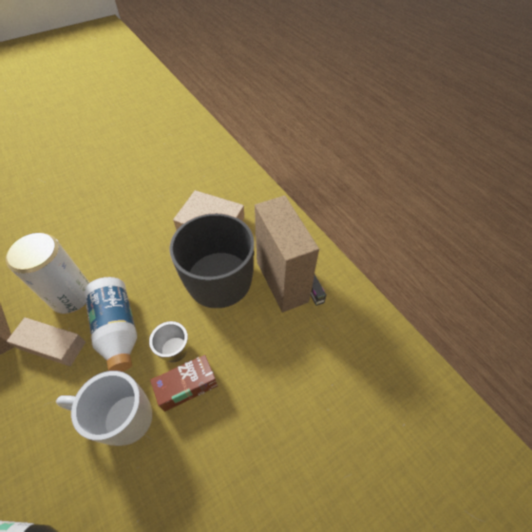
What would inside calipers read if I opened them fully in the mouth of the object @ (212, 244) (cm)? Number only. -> 11.2
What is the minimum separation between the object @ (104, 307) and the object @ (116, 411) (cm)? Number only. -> 2.3
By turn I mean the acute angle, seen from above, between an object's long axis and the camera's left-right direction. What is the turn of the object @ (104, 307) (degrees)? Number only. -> 67
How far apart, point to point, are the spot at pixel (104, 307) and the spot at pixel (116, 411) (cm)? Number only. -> 14.1
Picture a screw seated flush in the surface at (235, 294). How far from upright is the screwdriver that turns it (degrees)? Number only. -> 85
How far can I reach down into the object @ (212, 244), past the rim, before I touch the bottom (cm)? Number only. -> 9.0
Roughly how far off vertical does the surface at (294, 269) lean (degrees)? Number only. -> 0
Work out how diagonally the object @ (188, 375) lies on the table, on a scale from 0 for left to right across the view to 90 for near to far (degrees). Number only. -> 26
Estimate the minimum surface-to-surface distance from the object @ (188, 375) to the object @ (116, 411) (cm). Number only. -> 1.0
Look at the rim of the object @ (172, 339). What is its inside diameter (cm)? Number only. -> 4.6
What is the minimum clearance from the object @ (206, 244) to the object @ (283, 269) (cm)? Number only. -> 1.0
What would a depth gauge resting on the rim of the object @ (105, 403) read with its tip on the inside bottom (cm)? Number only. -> 7.6
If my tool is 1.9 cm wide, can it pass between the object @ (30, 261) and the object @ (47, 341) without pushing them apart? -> Yes
